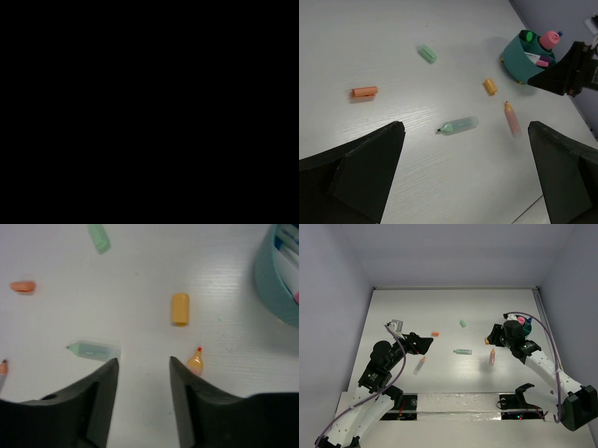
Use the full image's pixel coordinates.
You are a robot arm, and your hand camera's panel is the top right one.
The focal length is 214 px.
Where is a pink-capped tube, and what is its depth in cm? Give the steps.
Pixel: (550, 39)
Endpoints: (542, 45), (558, 32)
Apparent span = sqrt((558 - 542)**2 + (45 - 32)**2) = 21 px
Actual span ~ 5.3 cm
Depth = focal length * actual span / apparent span = 214 * 5.3 / 21 = 54.0 cm
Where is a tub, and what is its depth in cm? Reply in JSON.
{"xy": [518, 61], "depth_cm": 59.1}
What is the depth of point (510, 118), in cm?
55.9
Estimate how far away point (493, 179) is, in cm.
45.1
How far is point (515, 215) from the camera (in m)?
0.441
